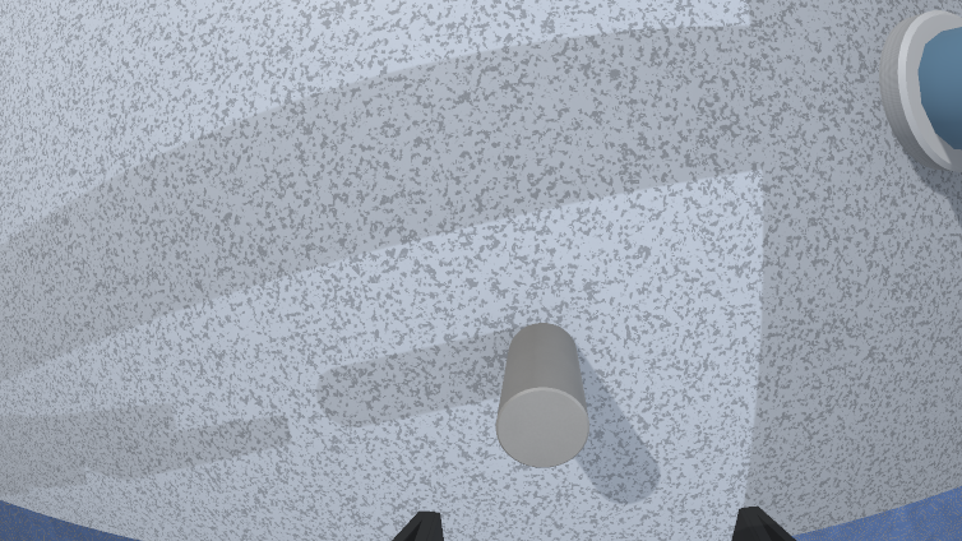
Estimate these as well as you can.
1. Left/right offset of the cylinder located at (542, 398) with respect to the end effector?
14 millimeters to the left
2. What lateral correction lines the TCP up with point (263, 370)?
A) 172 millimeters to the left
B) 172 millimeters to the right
A
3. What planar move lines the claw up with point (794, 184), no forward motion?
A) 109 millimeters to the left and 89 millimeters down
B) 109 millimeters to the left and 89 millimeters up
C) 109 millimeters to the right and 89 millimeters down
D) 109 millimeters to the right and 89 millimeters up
D
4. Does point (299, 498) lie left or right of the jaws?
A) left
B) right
A
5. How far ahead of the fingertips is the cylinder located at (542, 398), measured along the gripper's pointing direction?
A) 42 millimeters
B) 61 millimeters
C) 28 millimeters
B
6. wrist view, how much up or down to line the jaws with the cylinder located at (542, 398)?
12 millimeters up
